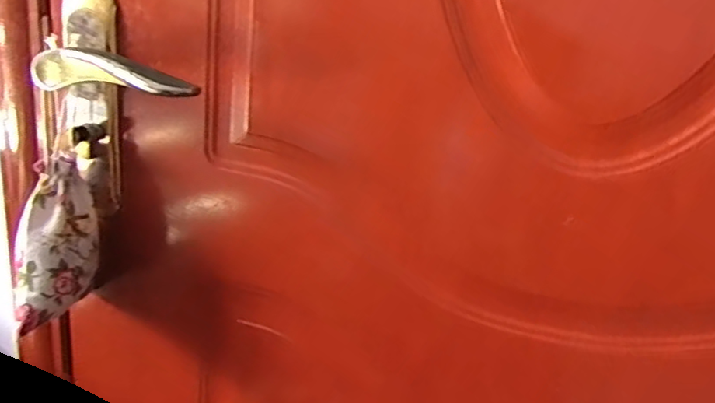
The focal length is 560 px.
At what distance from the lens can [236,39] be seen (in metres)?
0.41

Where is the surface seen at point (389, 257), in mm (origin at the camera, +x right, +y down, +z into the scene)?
(24, 41, 417)

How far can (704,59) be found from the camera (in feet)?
1.07

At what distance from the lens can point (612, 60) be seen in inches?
13.41

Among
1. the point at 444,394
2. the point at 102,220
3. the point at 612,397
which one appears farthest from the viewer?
the point at 102,220

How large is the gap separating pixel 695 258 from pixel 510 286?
0.11 m

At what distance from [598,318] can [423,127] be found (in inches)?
6.88

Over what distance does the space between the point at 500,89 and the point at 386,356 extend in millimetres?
221

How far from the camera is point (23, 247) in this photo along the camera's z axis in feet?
1.35

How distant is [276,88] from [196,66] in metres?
0.06

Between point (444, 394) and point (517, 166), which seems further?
point (444, 394)

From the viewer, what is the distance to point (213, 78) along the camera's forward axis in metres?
0.42

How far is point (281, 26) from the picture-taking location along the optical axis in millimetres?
387

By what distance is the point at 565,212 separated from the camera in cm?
37.2

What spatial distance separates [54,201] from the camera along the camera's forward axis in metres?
0.42

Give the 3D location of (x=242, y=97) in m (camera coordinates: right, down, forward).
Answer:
(-0.085, -0.076, 0.414)

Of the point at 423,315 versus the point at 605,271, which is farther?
the point at 423,315

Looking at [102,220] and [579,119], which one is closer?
[579,119]

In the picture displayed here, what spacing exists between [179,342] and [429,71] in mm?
317

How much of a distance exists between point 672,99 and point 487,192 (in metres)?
0.12

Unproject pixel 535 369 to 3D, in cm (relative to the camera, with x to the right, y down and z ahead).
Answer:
(12.7, 12.1, 40.5)

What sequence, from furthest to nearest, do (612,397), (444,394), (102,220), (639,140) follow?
(102,220)
(444,394)
(612,397)
(639,140)

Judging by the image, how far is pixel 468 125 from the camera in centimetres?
37.6
